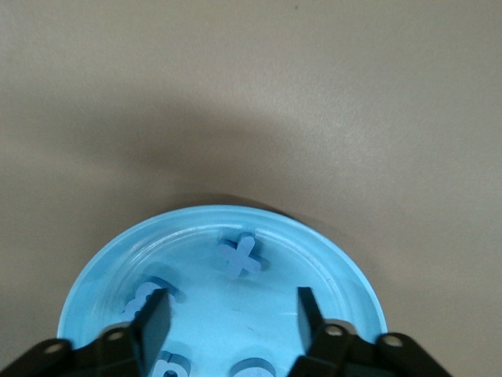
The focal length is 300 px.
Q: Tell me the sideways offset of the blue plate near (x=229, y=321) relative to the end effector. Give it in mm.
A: Left 4 mm.
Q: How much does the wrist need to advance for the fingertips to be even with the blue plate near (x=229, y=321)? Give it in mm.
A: 31 mm.
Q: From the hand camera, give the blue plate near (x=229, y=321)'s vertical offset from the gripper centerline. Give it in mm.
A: Down 30 mm.
